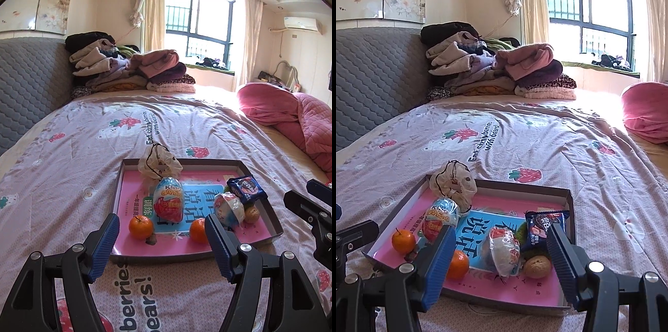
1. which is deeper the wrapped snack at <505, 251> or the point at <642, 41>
The point at <642, 41>.
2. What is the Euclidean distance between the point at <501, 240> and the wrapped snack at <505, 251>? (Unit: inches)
0.6 in.
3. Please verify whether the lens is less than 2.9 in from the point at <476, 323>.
No.
